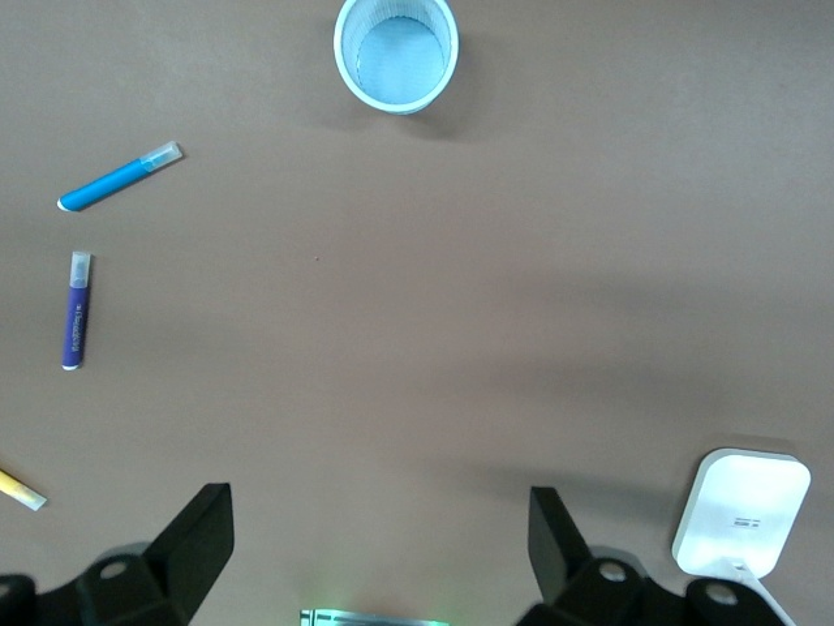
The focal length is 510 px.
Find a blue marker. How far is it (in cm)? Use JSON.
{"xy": [132, 172], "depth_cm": 47.2}
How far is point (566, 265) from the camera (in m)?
0.504
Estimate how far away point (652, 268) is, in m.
0.503
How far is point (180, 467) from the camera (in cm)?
58.5
